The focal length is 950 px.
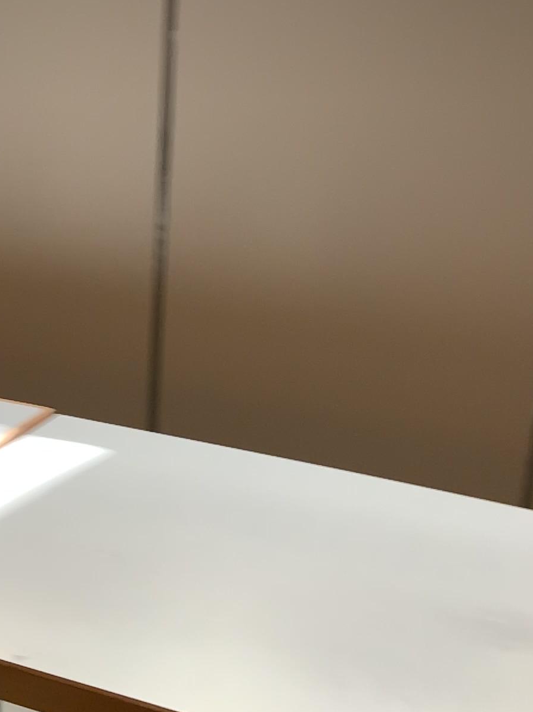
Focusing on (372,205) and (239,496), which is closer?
(239,496)

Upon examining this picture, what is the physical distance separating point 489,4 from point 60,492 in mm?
1732

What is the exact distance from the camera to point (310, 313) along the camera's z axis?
2.95m

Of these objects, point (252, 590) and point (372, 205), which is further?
point (372, 205)

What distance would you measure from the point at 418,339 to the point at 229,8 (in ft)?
3.72

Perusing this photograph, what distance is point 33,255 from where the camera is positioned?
125 inches

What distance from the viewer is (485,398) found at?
113 inches

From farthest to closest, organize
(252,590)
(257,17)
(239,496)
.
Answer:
(257,17)
(239,496)
(252,590)

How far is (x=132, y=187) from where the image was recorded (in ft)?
9.83

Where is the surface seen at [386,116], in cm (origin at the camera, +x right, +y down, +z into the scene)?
(35, -69, 272)

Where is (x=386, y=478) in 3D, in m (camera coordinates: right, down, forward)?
(0.37, 0.38, 2.98)

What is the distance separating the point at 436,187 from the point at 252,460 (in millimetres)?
1102

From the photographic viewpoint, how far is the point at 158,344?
10.3 ft

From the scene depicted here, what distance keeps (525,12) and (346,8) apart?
49 centimetres

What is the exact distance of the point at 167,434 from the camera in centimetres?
317

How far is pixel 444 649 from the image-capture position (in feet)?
4.74

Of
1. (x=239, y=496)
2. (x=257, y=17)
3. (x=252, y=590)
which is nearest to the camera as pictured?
(x=252, y=590)

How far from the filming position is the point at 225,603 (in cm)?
152

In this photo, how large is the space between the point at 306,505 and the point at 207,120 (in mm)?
1440

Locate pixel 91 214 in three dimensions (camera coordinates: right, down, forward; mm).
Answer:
(-570, -459, 3065)

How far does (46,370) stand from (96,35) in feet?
3.74

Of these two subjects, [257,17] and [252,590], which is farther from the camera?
[257,17]

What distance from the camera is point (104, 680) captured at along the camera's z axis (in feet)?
4.33
